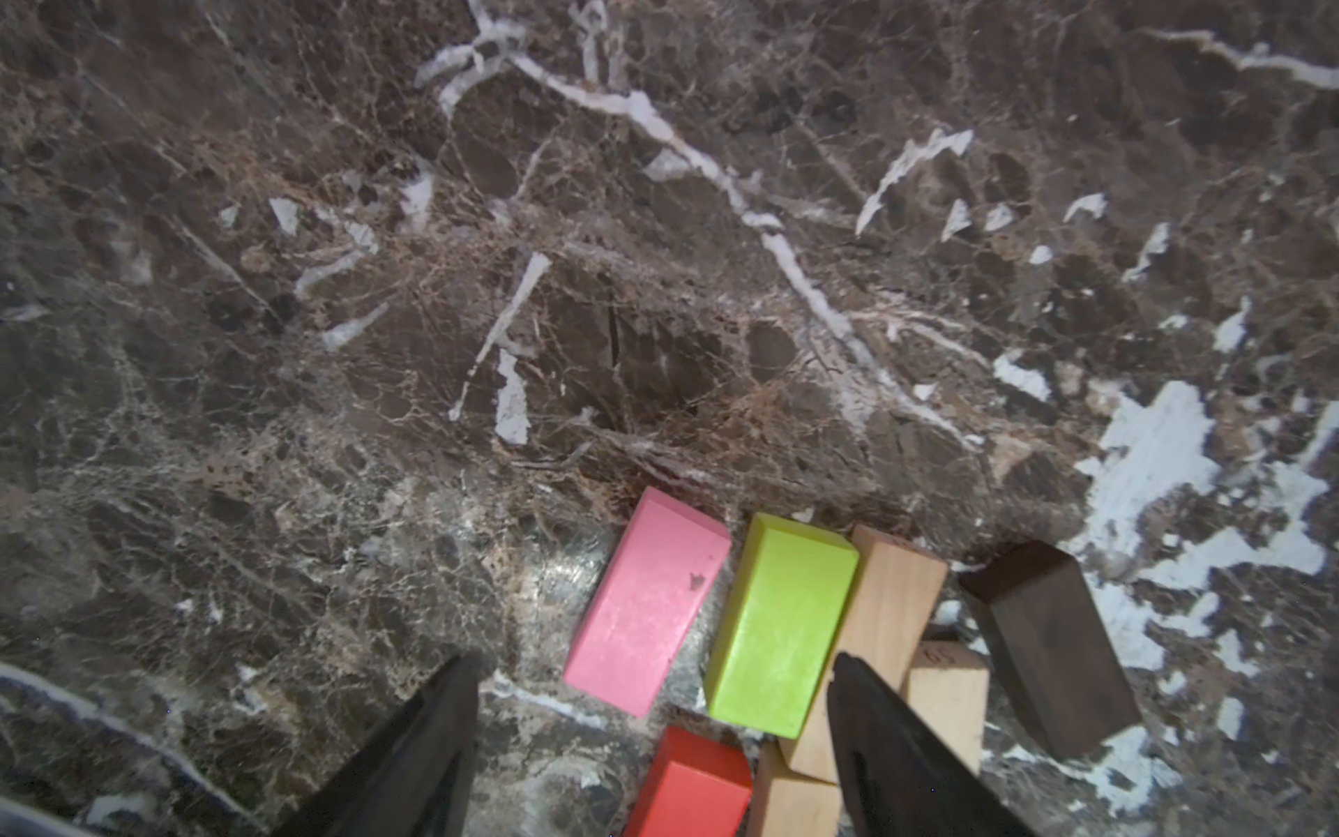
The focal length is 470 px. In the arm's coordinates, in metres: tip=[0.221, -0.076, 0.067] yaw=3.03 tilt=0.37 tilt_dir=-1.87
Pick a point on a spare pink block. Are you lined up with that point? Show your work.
Spare pink block: pixel (645, 601)
Spot straight below the gripper: (645, 581)
Gap right in the picture ≈ 0.001 m
Gap up in the picture ≈ -0.006 m
Picture right, in the arm's axes = (cos(yaw), sin(yaw)) = (cos(3.03), sin(3.03)) = (-0.994, 0.111)
Picture up, in the arm's axes = (-sin(yaw), cos(yaw)) = (-0.111, -0.994)
Move = gap right × picture right + gap up × picture up = 0.001 × (-0.994, 0.111) + (-0.006) × (-0.111, -0.994) = (0.000, 0.006) m
Target = tip + move = (0.221, -0.076) + (0.000, 0.006) = (0.221, -0.070) m
Length of the move = √(0.000² + 0.006²) = 0.006 m
Lined up (within 0.02 m)? 0.006 < 0.02, so yes
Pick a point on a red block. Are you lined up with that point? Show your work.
Red block: pixel (689, 789)
Spot straight below the gripper: (645, 581)
Gap right in the picture ≈ 0.013 m
Gap up in the picture ≈ -0.066 m
Picture right, in the arm's axes = (cos(yaw), sin(yaw)) = (cos(3.03), sin(3.03)) = (-0.994, 0.111)
Picture up, in the arm's axes = (-sin(yaw), cos(yaw)) = (-0.111, -0.994)
Move = gap right × picture right + gap up × picture up = 0.013 × (-0.994, 0.111) + (-0.066) × (-0.111, -0.994) = (-0.006, 0.067) m
Target = tip + move = (0.221, -0.076) + (-0.006, 0.067) = (0.215, -0.009) m
Length of the move = √((-0.006)² + 0.067²) = 0.067 m
Lined up (within 0.02 m)? 0.067 ≥ 0.02, so no
